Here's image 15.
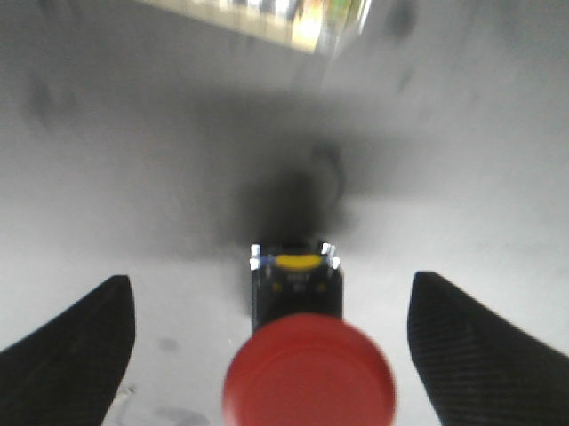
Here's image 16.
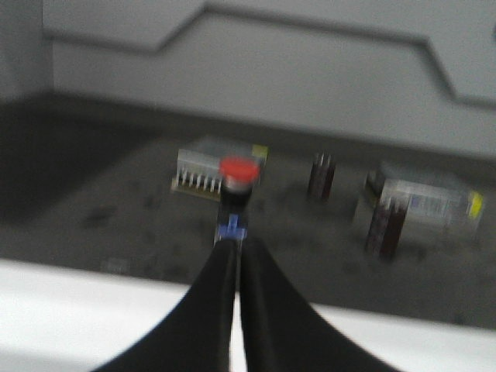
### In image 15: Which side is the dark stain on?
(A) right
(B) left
A

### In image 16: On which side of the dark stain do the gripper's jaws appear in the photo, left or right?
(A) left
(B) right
B

